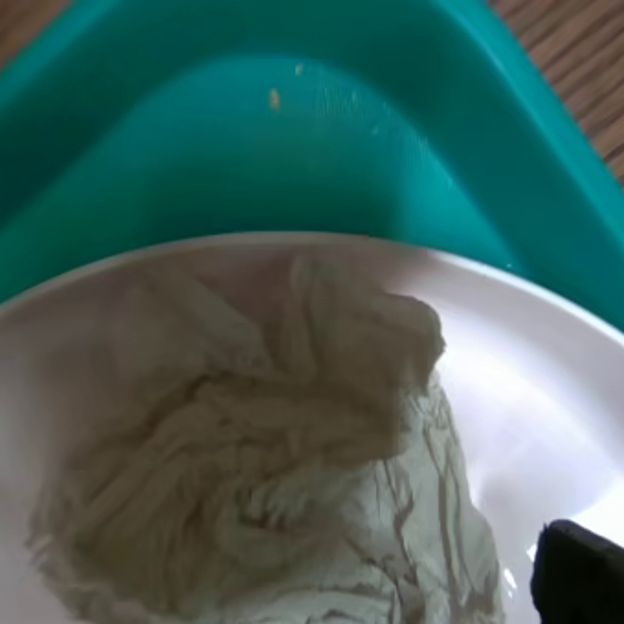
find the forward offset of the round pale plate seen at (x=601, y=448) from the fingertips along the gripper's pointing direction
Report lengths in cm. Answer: 1.6 centimetres
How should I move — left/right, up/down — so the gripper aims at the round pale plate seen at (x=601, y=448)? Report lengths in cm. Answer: right by 6.3 centimetres, up by 0.7 centimetres
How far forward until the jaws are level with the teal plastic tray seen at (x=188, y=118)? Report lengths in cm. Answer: 4.5 centimetres
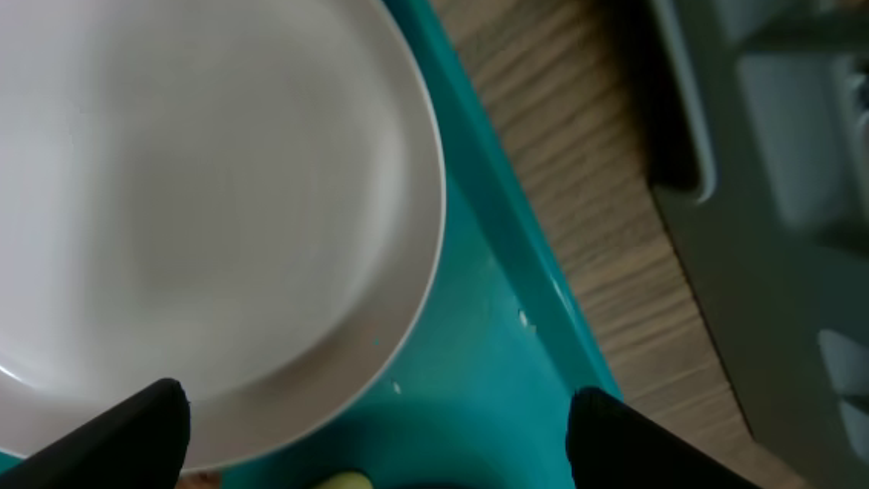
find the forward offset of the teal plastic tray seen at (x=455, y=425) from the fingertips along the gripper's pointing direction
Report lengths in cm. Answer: 7.9 centimetres
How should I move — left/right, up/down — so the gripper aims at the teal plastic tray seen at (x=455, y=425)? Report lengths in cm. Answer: right by 3.2 centimetres, down by 9.1 centimetres
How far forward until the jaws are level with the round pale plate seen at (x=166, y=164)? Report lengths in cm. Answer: 7.5 centimetres
